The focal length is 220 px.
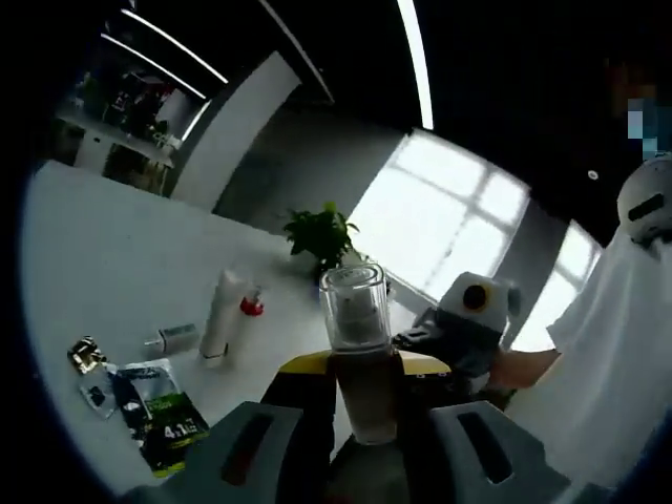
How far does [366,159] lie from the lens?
2586 mm

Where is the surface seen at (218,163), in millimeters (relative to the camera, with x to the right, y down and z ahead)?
(-1733, -1183, 2182)

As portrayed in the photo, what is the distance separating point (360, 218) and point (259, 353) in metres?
2.252

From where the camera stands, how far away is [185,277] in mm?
434

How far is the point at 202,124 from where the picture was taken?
180.9 centimetres

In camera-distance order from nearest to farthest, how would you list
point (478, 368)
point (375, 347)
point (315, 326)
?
point (375, 347)
point (478, 368)
point (315, 326)

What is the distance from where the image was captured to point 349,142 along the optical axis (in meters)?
2.680

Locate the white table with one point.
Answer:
(116,263)

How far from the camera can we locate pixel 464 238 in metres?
2.177

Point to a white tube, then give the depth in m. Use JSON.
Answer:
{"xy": [222, 313], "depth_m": 0.256}

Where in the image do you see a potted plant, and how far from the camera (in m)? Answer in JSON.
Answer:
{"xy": [321, 233], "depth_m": 1.028}

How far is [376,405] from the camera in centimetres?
10.2

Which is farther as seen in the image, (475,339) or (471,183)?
(471,183)

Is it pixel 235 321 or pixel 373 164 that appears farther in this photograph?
pixel 373 164

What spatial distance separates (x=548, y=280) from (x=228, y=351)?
2722 mm

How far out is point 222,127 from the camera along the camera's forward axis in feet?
6.237

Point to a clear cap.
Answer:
(357,315)

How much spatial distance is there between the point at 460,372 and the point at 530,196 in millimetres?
2726

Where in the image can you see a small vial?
(173, 338)

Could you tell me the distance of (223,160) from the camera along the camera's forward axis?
221.1 centimetres

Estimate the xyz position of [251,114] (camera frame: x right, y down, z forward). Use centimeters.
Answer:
(-132.2, -177.6, 209.6)

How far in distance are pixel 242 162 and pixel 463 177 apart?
3300 mm

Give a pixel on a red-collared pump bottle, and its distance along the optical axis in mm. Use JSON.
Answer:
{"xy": [251, 305], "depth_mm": 309}
